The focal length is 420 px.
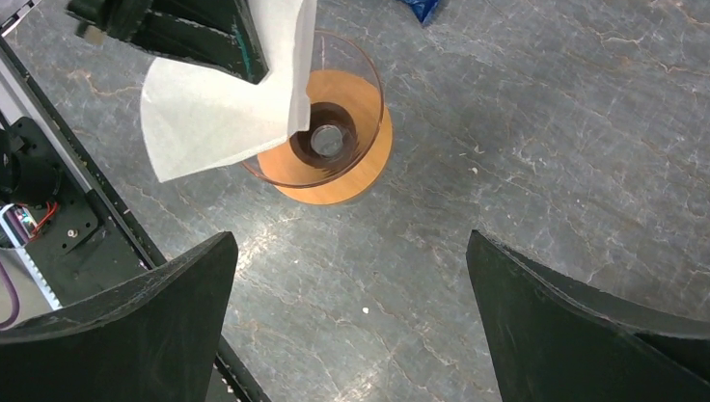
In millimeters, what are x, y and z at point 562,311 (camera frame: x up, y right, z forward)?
(-22, 41, 82)

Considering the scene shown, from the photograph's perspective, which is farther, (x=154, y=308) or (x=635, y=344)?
(x=154, y=308)

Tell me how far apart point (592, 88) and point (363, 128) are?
0.997ft

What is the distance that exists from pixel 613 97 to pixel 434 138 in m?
0.208

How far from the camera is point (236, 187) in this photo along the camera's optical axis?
0.518m

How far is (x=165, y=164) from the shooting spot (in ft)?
0.751

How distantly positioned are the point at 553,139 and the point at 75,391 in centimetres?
50.2

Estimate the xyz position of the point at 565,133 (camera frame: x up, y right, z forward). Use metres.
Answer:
(0.078, 0.242, 0.474)

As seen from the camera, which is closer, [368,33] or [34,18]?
[368,33]

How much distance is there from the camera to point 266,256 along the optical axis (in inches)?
19.74

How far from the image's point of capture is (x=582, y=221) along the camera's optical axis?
1.506 ft

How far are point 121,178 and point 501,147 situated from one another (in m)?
0.481

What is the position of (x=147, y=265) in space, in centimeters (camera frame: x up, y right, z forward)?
(-8.1, -26.2, 52.3)

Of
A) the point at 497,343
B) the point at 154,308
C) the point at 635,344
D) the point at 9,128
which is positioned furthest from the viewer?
the point at 9,128

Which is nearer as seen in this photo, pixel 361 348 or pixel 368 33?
pixel 361 348

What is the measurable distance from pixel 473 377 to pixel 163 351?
42.9 centimetres

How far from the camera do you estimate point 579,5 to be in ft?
1.609

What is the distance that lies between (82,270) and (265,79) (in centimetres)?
45.8

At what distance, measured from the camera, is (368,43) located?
0.520 meters

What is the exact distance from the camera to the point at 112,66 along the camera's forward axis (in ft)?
1.856

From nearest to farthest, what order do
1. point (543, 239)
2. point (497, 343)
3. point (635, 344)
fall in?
1. point (635, 344)
2. point (497, 343)
3. point (543, 239)

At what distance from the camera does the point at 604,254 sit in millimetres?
452

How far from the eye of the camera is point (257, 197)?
0.513 meters
